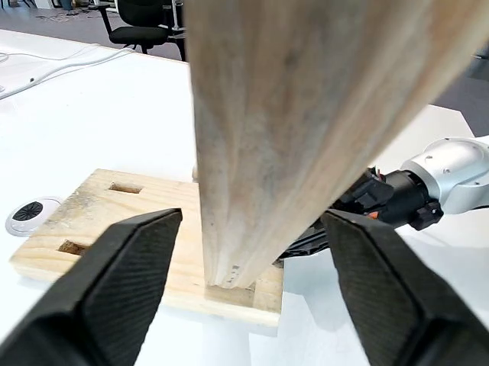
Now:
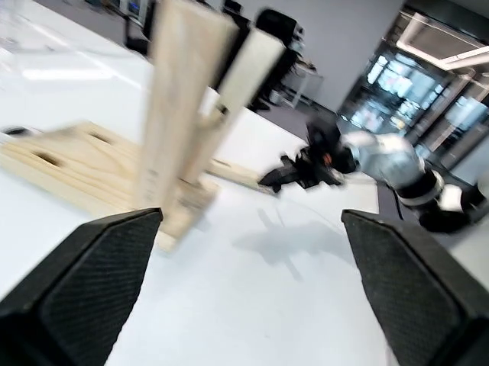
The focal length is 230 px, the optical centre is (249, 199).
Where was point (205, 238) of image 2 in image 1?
[298, 289]
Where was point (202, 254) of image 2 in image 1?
[305, 320]
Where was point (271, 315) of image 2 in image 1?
out of view
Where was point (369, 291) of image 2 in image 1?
on the gripper
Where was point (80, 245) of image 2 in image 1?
on the gripper
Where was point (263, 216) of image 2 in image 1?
hidden
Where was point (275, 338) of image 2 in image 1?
out of view
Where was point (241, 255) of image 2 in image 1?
hidden
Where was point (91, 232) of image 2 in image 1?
on the gripper
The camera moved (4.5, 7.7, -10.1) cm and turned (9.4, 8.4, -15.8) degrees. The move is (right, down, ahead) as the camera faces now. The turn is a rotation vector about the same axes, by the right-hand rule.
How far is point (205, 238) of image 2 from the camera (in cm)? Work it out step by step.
Match in image 1: (298, 289)
Lens distortion: small
With the camera's turn undone = (298, 289) rotated by (-9.4, -8.4, 15.8) degrees = (233, 340)
Disparity in y = 340 - 238 = 102 px
Pixels from centre = 340 - 199 = 141 px
Depth = (focal length * move down - pixels from centre * move ahead) / disparity = (230 * 7.7 - 141 * (-10.1)) / 102 = (1771 - (-1424.1)) / 102 = 3195.1 / 102 = 31.3 cm
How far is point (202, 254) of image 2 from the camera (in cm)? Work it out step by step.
Match in image 1: (305, 320)
Lens distortion: small
With the camera's turn undone = (305, 320) rotated by (-9.4, -8.4, 15.8) degrees = (231, 378)
Disparity in y = 378 - 254 = 124 px
Pixels from centre = 378 - 199 = 179 px
Depth = (focal length * move down - pixels from centre * move ahead) / disparity = (230 * 7.7 - 179 * (-10.1)) / 124 = (1771 - (-1807.9)) / 124 = 3578.9 / 124 = 28.9 cm
